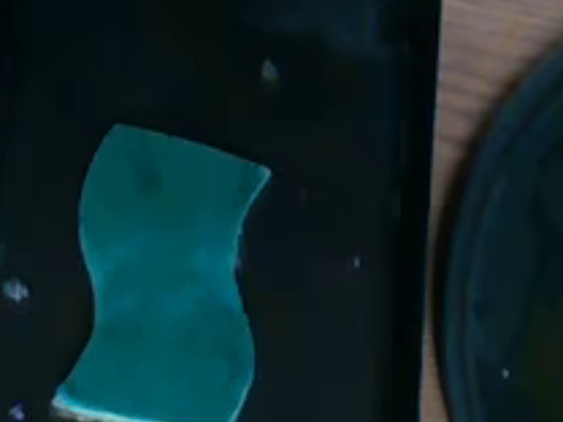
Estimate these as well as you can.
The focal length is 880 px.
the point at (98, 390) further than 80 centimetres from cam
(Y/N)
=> N
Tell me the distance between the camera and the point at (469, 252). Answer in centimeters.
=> 39.3 centimetres
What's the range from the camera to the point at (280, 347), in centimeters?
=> 37.6 centimetres
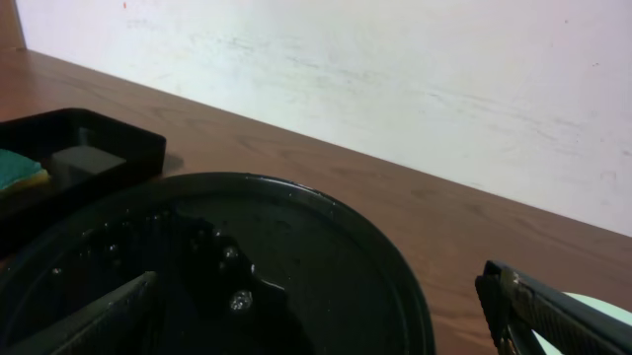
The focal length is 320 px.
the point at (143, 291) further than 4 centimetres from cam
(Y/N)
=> Y
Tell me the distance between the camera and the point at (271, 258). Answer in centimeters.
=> 33.0 centimetres
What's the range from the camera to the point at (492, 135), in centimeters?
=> 54.7 centimetres
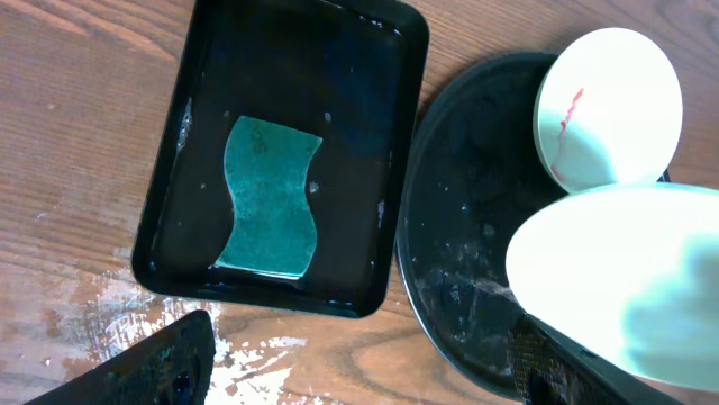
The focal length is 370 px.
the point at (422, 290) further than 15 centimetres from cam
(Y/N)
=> Y
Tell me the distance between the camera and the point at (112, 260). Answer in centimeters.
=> 27.4 centimetres
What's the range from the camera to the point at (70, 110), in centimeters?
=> 27.0 centimetres
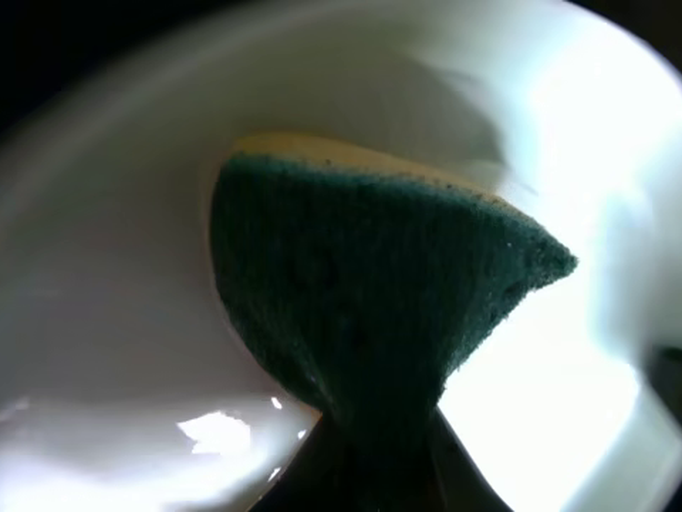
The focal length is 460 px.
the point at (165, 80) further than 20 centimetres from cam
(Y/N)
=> N
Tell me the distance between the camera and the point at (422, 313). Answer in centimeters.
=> 7.6 centimetres
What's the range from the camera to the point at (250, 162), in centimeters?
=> 8.6 centimetres
